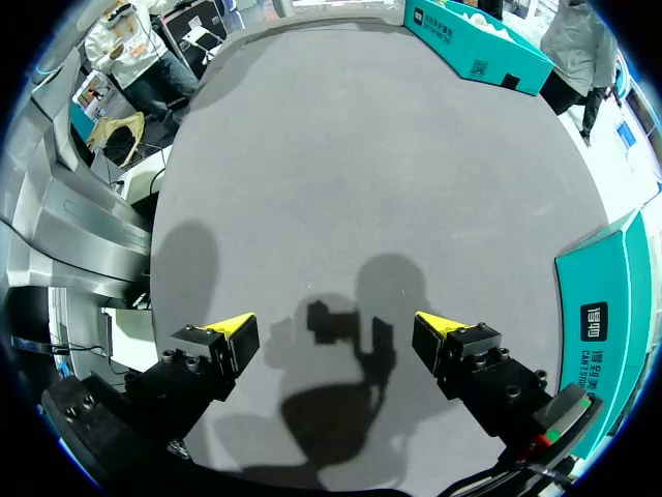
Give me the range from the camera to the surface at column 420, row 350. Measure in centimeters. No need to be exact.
Its depth is about 10 centimeters.

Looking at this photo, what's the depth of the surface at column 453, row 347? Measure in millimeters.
66 millimeters from the camera.

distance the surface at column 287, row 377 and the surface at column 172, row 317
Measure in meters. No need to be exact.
They're about 0.18 meters apart.

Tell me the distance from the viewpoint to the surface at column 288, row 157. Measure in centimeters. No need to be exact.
About 28 centimeters.

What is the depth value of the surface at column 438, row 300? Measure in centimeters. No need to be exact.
About 21 centimeters from the camera.

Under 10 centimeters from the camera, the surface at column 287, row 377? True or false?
false

